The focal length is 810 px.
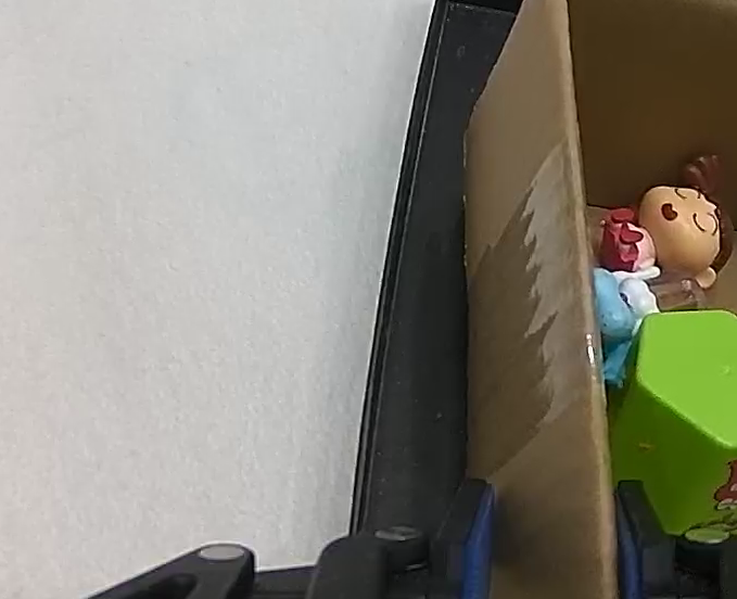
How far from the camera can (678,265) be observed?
0.235 meters

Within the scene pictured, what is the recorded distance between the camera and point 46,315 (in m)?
0.244

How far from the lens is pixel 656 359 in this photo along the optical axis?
181 millimetres

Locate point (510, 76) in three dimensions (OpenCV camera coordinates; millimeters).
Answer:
(36, -59, 204)

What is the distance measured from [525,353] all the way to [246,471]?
0.322 feet

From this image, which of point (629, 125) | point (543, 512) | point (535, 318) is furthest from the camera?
point (629, 125)

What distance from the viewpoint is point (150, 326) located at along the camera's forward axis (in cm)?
24.4

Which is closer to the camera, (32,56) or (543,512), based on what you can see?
(543,512)

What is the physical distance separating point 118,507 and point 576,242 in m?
0.146

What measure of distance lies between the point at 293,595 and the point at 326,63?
25.3 cm

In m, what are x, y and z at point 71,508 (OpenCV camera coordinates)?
(-0.086, 0.057, 0.212)

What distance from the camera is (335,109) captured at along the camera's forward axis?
30.0 centimetres

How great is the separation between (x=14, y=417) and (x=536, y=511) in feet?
0.530

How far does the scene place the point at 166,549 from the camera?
20.8cm

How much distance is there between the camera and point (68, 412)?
0.745 ft

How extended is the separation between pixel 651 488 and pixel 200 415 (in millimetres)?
127

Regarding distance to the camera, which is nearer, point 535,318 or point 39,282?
point 535,318

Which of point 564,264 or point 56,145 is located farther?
point 56,145

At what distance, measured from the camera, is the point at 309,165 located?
0.285m

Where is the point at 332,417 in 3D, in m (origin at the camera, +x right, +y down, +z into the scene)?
(-0.011, 0.034, 0.233)

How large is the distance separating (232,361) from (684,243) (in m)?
0.142

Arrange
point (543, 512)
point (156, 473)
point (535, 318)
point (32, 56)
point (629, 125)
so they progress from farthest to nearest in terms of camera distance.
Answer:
point (32, 56), point (629, 125), point (156, 473), point (535, 318), point (543, 512)

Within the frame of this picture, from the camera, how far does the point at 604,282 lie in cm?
21.8
